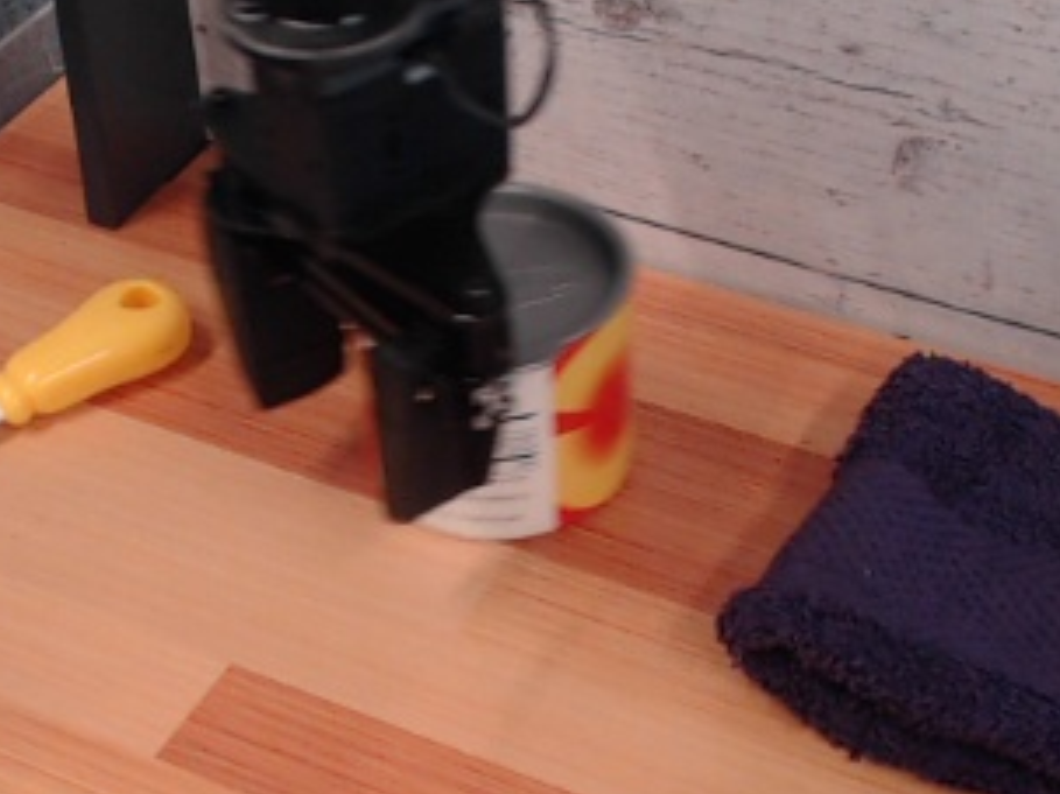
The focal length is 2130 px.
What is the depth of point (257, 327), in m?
0.481
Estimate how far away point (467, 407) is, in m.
0.430
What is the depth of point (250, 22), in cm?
40.2
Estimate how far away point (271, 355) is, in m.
0.489
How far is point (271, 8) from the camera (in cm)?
40.2
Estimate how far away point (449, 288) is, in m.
0.414
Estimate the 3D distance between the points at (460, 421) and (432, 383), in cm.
2.7
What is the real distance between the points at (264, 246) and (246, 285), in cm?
1.0
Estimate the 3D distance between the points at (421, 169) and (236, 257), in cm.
5.6
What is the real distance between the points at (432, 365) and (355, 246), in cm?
2.8
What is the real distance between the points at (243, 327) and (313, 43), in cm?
9.7
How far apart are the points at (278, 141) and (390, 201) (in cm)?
2.5
